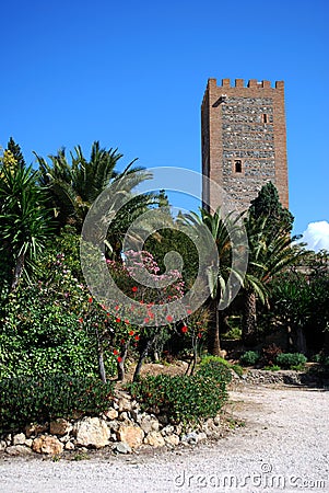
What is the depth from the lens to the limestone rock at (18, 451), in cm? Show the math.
Edges: (5, 451), (31, 451)
Physical size parallel to the image plane ≈ 35.2 cm
Size in the image = 31 − 5 = 26 px
Focal length ≈ 550 px
Distance from the camera = focal length × physical size ÷ size in the image = 550 × 35.2 ÷ 26 = 744.6 cm
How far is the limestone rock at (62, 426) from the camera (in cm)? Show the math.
Edges: (49, 427), (72, 427)
Physical size parallel to the image plane ≈ 31.0 cm
Size in the image = 72 − 49 = 23 px
Distance from the camera = focal length × physical size ÷ size in the image = 550 × 31.0 ÷ 23 = 741.3 cm
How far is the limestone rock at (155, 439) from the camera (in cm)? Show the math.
Edges: (144, 441), (165, 441)
Physical size parallel to the image plane ≈ 29.2 cm
Size in the image = 165 − 144 = 21 px
Distance from the camera = focal length × physical size ÷ size in the image = 550 × 29.2 ÷ 21 = 764.8 cm
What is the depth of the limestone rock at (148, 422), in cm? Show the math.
Edges: (140, 424), (159, 424)
Physical size parallel to the image plane ≈ 27.5 cm
Size in the image = 159 − 140 = 19 px
Distance from the camera = focal length × physical size ÷ size in the image = 550 × 27.5 ÷ 19 = 796.1 cm
